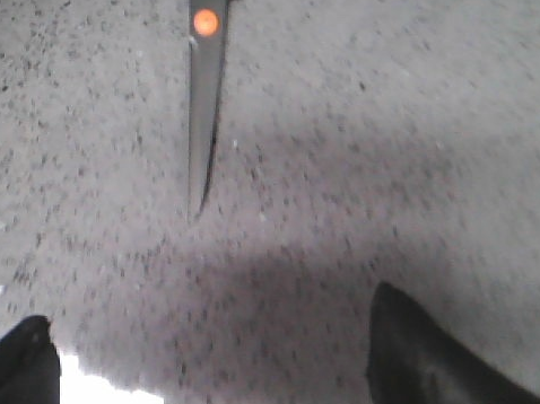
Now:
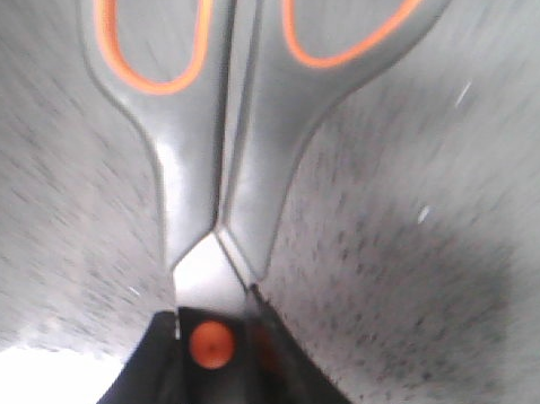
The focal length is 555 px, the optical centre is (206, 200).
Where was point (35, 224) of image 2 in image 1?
out of view
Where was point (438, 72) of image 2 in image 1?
out of view
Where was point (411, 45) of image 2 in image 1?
out of view
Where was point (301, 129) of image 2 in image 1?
out of view
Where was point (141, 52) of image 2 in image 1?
out of view
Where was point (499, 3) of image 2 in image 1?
out of view
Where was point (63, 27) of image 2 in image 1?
out of view
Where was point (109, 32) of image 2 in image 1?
out of view
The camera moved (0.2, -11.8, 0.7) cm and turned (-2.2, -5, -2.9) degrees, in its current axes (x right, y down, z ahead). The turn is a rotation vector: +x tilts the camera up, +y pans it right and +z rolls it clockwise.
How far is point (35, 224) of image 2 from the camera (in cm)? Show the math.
Match in image 1: out of view, so can't triangulate
Estimated depth ≈ 23.2 cm
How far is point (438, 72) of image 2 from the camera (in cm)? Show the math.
Match in image 1: out of view, so can't triangulate
Estimated depth ≈ 22.9 cm
